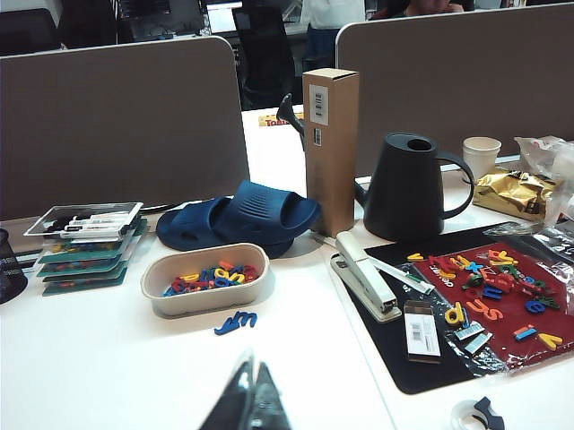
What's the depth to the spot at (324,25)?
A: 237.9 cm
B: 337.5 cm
B
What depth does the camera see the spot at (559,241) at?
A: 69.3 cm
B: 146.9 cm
A
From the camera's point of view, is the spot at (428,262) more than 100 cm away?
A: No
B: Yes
A
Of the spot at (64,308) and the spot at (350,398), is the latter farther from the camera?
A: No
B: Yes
A
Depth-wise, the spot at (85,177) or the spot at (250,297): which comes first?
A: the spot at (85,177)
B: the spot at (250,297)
B
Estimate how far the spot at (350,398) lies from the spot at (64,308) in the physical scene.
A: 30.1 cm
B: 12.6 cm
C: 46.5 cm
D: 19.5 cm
C
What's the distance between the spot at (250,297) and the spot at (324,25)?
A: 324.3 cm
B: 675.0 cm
A
